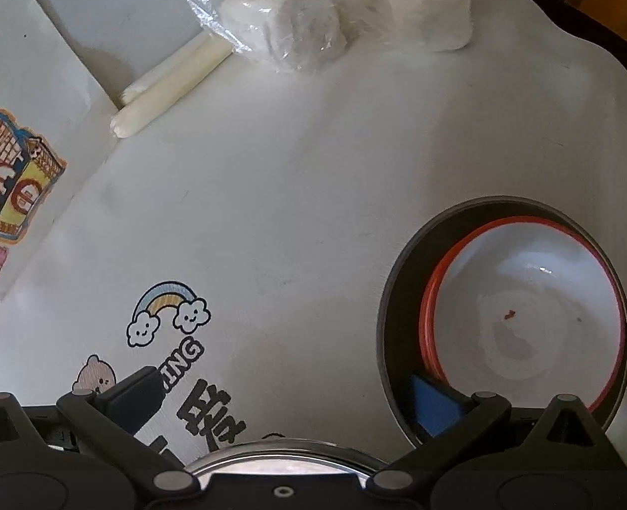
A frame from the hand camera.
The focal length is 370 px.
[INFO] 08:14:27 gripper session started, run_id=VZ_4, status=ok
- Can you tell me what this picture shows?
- A gripper's dark jaws reach over a pale surface with cartoon prints, where a white bowl with a red rim sits inside a larger dark round container, near some clear plastic wrapping.
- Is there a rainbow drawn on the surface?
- Yes, a small cartoon rainbow is printed there.
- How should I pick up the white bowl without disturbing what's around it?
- Grip it gently by its rim and lift it straight up.
- Checking: how far is the point at column 279, row 458 from my camera right now?
- 151 mm
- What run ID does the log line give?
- The run ID is VZ_4.
